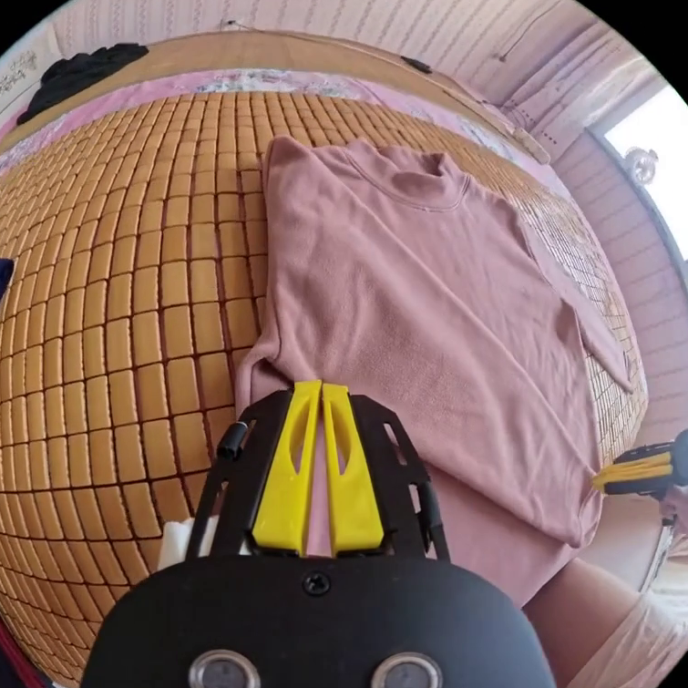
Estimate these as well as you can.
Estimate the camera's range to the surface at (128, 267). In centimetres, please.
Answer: 16.4 centimetres or so.
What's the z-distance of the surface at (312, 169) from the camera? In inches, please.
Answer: Close to 8.5 inches.
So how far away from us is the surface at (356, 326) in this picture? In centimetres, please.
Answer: Roughly 19.7 centimetres from the viewpoint.
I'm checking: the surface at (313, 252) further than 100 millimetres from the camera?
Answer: Yep.
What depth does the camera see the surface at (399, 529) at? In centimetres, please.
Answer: Looks like 5.6 centimetres.
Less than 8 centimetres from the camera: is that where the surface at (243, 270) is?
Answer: Nope.
